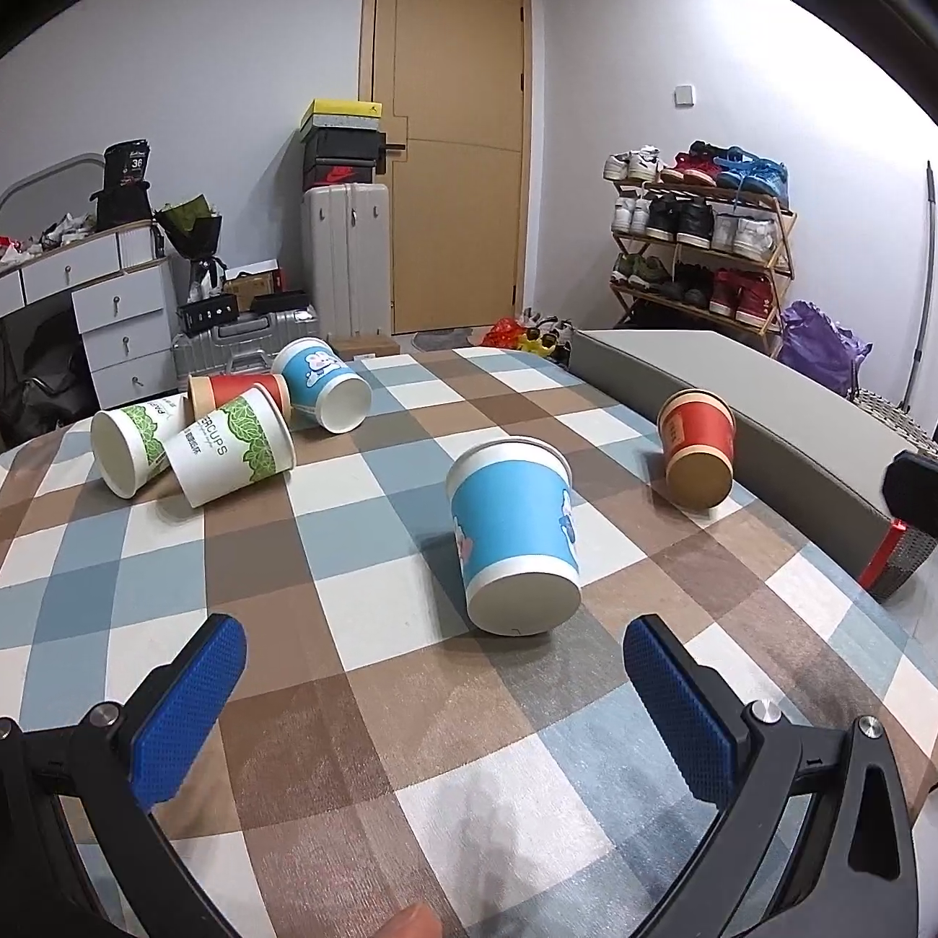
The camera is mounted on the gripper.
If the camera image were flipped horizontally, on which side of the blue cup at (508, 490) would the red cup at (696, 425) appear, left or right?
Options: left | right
left
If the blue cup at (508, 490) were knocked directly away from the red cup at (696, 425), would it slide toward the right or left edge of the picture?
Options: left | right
left
